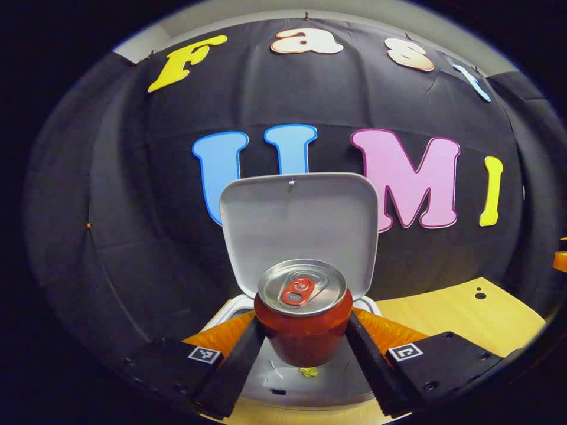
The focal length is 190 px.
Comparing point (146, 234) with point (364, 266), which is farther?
point (146, 234)

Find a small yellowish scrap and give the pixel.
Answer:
(307, 371)

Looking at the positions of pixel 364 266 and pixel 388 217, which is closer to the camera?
pixel 364 266

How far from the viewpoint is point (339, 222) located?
0.213 metres

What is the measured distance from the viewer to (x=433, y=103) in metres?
0.333

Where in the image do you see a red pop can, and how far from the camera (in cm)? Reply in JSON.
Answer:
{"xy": [303, 321], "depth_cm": 8.8}

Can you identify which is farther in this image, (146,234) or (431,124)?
(146,234)

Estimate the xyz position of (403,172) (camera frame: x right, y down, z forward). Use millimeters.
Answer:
(307, -123, 406)

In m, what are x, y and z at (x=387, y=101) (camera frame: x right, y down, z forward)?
(0.263, -0.344, 0.362)

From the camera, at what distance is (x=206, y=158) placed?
0.454m

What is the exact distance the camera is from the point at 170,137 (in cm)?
45.0

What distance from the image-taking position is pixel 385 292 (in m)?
0.523

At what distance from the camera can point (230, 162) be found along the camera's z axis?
452 millimetres

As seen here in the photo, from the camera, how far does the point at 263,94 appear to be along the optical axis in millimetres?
397

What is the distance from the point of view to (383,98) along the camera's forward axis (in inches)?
14.25

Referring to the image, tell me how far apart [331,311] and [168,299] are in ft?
2.576

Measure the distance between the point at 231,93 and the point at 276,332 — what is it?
1.843 feet

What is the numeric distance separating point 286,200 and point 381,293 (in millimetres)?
558

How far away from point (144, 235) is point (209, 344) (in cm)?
64.7
